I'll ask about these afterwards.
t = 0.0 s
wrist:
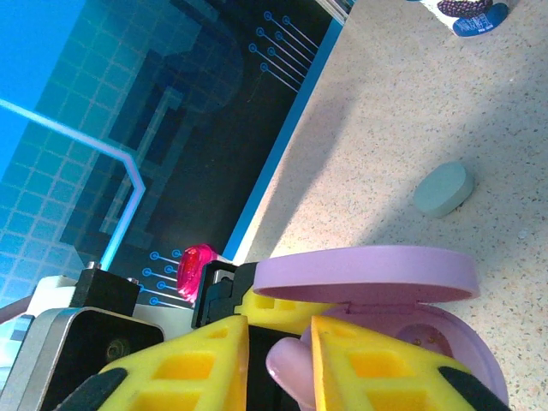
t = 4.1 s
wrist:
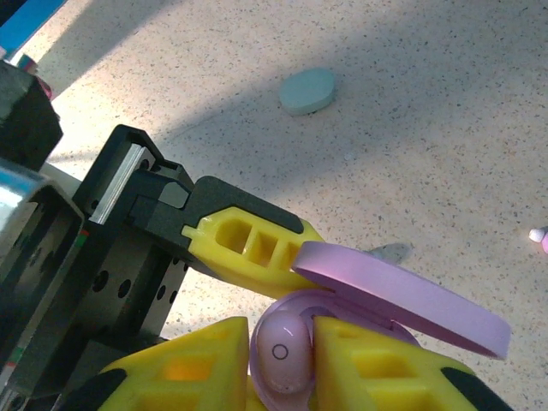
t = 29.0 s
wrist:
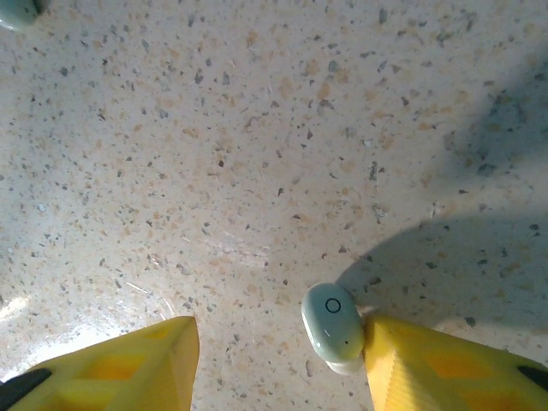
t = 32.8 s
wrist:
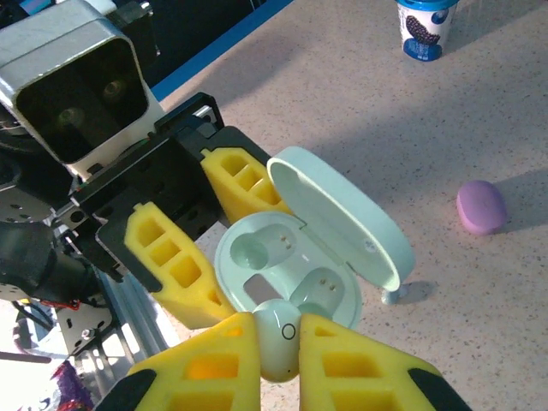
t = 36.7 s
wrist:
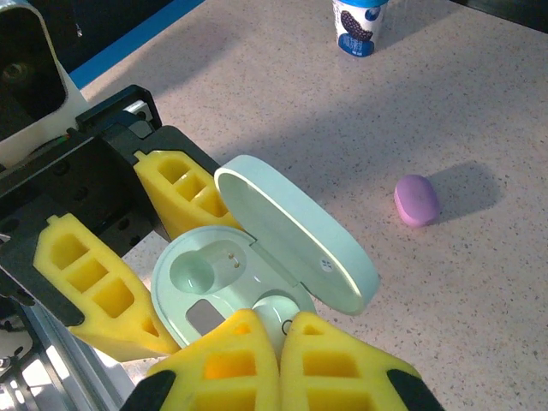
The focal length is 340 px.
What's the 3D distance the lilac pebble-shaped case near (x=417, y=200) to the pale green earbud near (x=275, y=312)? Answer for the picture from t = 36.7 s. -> About 0.316 meters, straight-line.
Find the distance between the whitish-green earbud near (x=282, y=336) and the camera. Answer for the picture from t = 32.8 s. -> Approximately 0.085 meters.
